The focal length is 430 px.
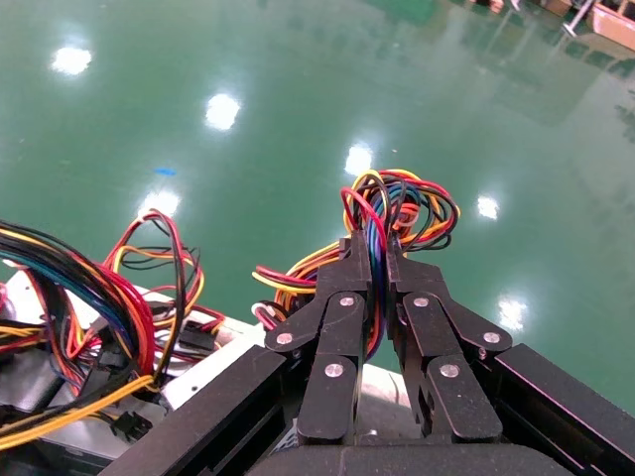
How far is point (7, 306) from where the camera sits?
269 mm

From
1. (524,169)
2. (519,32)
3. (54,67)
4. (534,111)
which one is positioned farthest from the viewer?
(519,32)

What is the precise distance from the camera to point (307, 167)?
2.046 metres

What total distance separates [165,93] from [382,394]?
2009mm

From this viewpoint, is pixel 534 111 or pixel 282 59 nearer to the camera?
pixel 282 59

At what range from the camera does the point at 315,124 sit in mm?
2309

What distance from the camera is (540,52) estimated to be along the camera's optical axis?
4709 millimetres

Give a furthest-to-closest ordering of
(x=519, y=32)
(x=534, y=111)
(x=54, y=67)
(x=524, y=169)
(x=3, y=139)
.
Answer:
(x=519, y=32)
(x=534, y=111)
(x=524, y=169)
(x=54, y=67)
(x=3, y=139)

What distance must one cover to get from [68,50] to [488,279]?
2188mm

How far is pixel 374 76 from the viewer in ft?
9.696

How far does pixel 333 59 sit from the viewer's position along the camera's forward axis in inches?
114.68

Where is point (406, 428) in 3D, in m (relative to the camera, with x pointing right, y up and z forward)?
(0.086, -0.184, 0.408)

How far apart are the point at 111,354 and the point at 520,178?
9.265 feet

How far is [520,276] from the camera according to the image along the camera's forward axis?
6.570ft

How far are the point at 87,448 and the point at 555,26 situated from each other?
7.111m

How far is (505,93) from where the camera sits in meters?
3.580

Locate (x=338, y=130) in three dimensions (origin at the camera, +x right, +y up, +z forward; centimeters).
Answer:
(11.9, 58.3, 234.7)

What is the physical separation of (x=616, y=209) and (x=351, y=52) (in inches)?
84.34

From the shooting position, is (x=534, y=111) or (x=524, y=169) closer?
(x=524, y=169)

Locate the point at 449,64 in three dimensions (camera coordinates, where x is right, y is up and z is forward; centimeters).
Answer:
(112.6, 147.0, 360.9)

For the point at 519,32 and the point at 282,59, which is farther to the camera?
the point at 519,32

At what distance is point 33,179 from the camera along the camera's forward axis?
1.515m

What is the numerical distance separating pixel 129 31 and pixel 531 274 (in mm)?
2402
